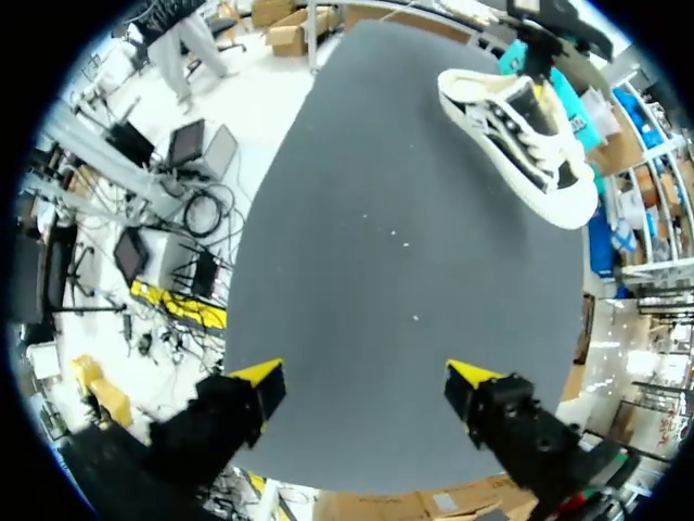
1. What's the spatial distance between the surface at (x=421, y=124) and the surface at (x=202, y=276) (inches)? A rough figure will do. Just the number.
41
2. What's the distance from my viewpoint to the shoe at (x=519, y=121) (inches)? A rough figure will do. Just the number.
6
3. depth of the surface at (x=267, y=284)
I need it in inches. A rough figure will do. Just the number.
11
4. Quick check: how far is the shoe at (x=519, y=121) from the surface at (x=267, y=284) (inches)? A rough figure will do. Just the number.
14
5. Does the surface at (x=233, y=338) or the surface at (x=202, y=276) sit farther from the camera?
surface at (x=202, y=276)
6. How far into the scene is the surface at (x=350, y=178), counting from the camera (inches)? A rough figure will do. Just the number.
12
